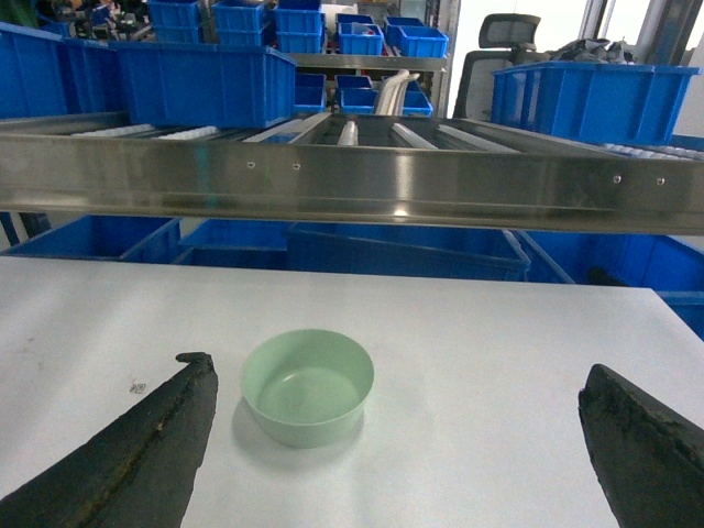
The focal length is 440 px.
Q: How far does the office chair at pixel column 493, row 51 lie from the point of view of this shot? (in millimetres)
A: Approximately 1732 millimetres.
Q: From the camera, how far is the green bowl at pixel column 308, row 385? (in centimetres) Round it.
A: Approximately 44 centimetres.
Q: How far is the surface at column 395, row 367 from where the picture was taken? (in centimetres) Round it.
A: That's 47 centimetres.
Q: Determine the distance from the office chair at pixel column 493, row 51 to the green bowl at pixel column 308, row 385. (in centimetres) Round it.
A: The distance is about 173 centimetres.
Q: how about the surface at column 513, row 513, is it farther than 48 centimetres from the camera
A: No
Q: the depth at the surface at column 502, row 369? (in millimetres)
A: It's roughly 476 millimetres from the lens.
